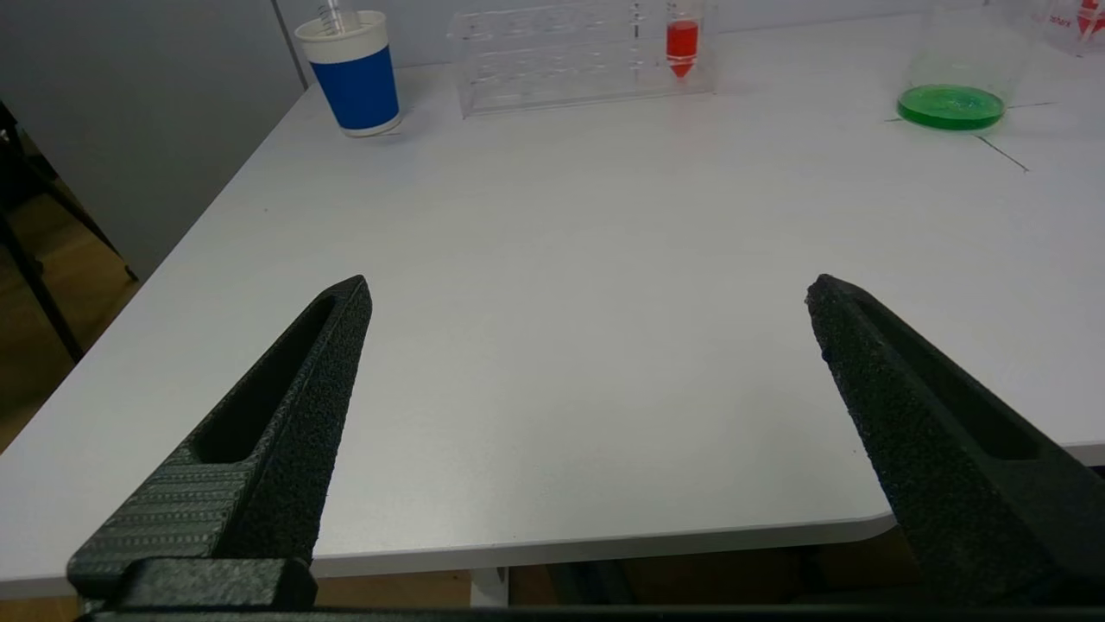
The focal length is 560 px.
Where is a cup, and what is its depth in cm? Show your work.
Pixel: (350, 54)
Opposite edges: (318, 81), (392, 68)
Size in the image = sqrt((392 - 318)**2 + (81 - 68)**2) = 75 px
Physical size ~ 6.6 cm
Distance from the camera = focal length * physical size / size in the image = 560 * 6.6 / 75 = 49.3 cm
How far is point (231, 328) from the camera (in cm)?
34.1
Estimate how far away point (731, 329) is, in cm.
29.5
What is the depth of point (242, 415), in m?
0.083
